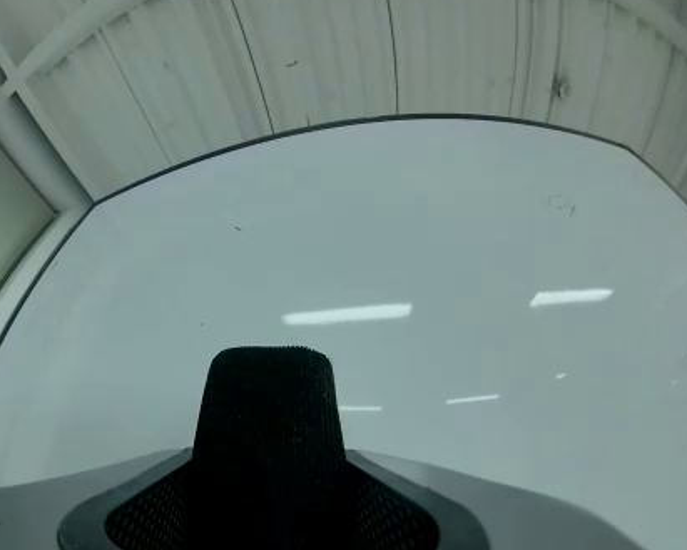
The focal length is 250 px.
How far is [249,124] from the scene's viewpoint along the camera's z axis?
138.9 cm

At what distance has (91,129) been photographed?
115.2 centimetres

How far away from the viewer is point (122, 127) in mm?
1223

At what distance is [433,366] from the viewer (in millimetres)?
175

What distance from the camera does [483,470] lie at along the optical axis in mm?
129

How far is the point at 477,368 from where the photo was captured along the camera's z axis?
174 millimetres

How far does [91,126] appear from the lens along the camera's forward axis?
3.731 ft

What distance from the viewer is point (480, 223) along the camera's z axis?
28.9 centimetres
